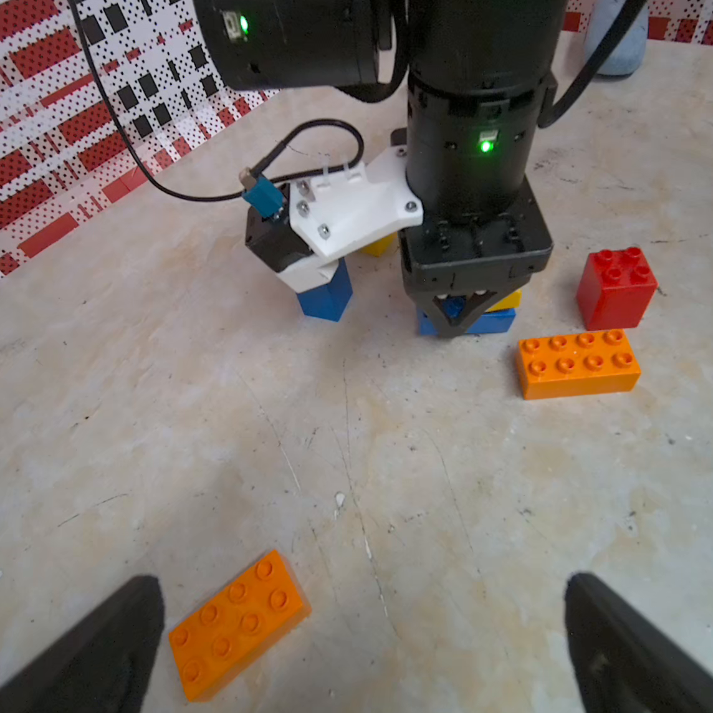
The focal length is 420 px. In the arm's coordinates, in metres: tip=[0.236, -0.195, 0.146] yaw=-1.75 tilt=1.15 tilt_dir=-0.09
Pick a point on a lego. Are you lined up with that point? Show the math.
Lego: pixel (229, 631)
Spot straight below the gripper: (412, 659)
Offset right in the image ≈ -0.086 m
Offset up in the image ≈ 0.010 m
Image right, in the arm's axes = (cos(yaw), sin(yaw)) = (cos(-1.75), sin(-1.75)) = (-0.178, -0.984)
Image up, in the arm's axes = (-sin(yaw), cos(yaw)) = (0.984, -0.178)
Move = offset right × image right + offset up × image up = -0.086 × (-0.178, -0.984) + 0.010 × (0.984, -0.178) = (0.025, 0.083) m
Target = tip + move = (0.236, -0.195) + (0.025, 0.083) = (0.261, -0.112) m
Length of the move = √(0.025² + 0.083²) = 0.087 m
Lined up (within 0.02 m)? 0.087 ≥ 0.02, so no
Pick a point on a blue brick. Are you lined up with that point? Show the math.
Blue brick: pixel (325, 301)
Spot straight below the gripper: (412, 659)
Offset right in the image ≈ -0.047 m
Offset up in the image ≈ 0.211 m
Image right, in the arm's axes = (cos(yaw), sin(yaw)) = (cos(-1.75), sin(-1.75)) = (-0.178, -0.984)
Image up, in the arm's axes = (-sin(yaw), cos(yaw)) = (0.984, -0.178)
Move = offset right × image right + offset up × image up = -0.047 × (-0.178, -0.984) + 0.211 × (0.984, -0.178) = (0.216, 0.009) m
Target = tip + move = (0.236, -0.195) + (0.216, 0.009) = (0.452, -0.186) m
Length of the move = √(0.216² + 0.009²) = 0.216 m
Lined up (within 0.02 m)? 0.216 ≥ 0.02, so no
